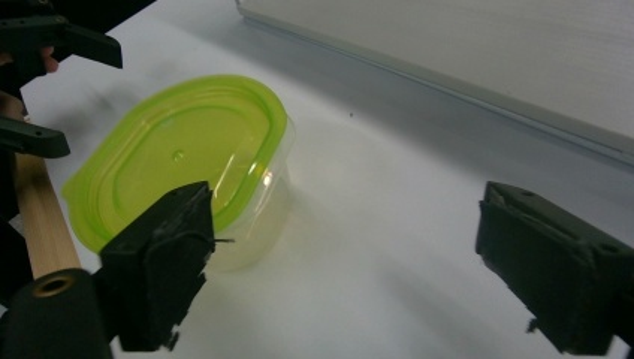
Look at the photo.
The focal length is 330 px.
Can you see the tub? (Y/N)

Y

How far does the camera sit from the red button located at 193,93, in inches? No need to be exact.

This photo doesn't show any red button.

